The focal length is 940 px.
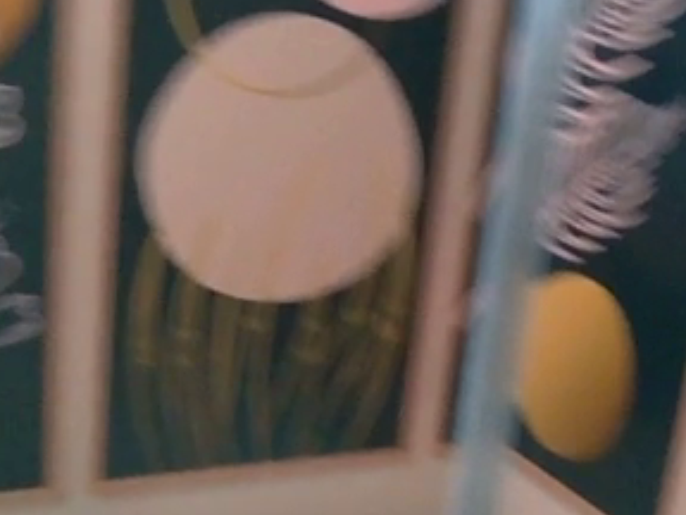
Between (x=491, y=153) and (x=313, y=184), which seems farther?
(x=491, y=153)

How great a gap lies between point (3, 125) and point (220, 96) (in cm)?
17.2

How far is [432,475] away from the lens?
989 millimetres

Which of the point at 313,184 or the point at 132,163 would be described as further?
the point at 313,184

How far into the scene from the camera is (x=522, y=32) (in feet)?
2.937

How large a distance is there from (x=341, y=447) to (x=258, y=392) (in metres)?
0.113

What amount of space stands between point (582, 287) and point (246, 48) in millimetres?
375

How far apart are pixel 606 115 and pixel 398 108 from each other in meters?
0.188

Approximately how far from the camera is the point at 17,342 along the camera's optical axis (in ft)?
2.516

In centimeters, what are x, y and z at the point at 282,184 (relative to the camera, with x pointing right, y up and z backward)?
(-5.3, 6.3, -83.5)

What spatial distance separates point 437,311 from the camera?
3.076ft

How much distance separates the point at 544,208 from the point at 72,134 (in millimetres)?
449

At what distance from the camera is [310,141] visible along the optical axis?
838mm

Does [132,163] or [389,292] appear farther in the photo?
[389,292]

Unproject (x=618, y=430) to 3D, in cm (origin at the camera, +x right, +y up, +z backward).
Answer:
(24.9, -15.6, -83.5)

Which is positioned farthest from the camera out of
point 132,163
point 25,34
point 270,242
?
point 270,242

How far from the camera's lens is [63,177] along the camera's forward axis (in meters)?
0.751

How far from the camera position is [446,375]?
0.962 meters

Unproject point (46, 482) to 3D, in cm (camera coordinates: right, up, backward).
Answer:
(-25.2, -19.2, -80.4)

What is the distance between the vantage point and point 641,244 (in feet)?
2.654

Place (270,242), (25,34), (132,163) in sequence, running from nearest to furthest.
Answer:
(25,34) < (132,163) < (270,242)

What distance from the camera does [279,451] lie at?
899 mm

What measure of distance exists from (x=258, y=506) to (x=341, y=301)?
0.212 meters
